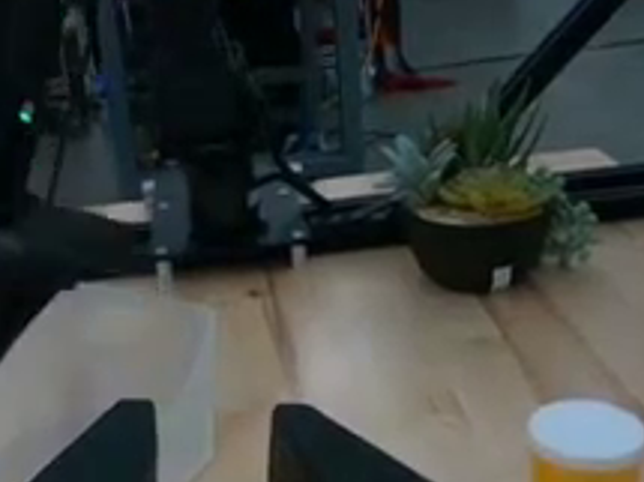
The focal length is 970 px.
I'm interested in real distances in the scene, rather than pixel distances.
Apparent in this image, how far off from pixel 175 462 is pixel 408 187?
12.10 inches

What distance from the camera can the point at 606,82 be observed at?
12.537ft

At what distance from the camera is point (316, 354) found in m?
0.647

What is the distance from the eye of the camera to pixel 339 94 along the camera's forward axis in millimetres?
3237

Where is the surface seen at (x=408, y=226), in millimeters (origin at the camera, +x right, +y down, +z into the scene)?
(58, -10, 718)

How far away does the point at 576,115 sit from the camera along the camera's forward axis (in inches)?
137.61

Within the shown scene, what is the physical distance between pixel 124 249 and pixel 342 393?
237 mm

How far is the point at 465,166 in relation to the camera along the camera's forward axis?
717mm

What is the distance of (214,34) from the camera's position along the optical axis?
0.708m

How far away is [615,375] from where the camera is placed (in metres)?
0.604

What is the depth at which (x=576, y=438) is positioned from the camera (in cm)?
42.9

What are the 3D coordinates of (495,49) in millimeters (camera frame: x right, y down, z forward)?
(693, -791, 4268)

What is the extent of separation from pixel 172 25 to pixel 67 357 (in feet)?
0.881

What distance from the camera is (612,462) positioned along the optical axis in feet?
1.363

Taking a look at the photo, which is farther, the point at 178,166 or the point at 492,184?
the point at 178,166

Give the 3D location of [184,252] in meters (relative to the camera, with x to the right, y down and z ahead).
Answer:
(-0.112, 0.010, 0.777)

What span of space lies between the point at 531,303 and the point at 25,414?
353 mm

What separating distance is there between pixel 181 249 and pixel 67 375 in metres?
0.234

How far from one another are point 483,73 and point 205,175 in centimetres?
339.2
